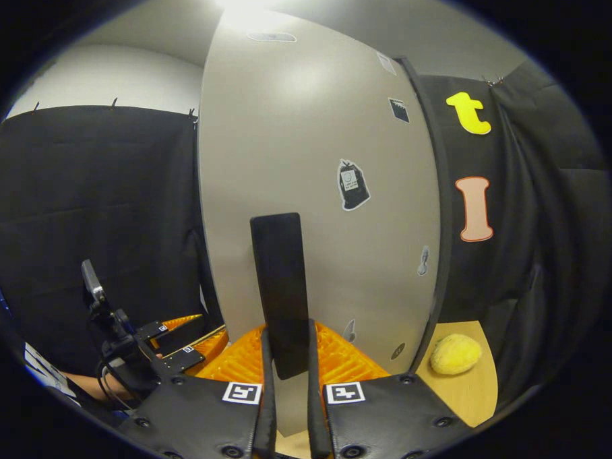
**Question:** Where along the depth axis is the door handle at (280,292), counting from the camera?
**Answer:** 11.8 cm.

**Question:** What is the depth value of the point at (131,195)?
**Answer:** 100.1 cm.

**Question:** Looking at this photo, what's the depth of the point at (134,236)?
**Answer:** 100.8 cm.

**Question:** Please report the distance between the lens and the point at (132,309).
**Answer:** 88.3 cm.

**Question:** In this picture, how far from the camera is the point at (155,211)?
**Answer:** 112.8 cm.

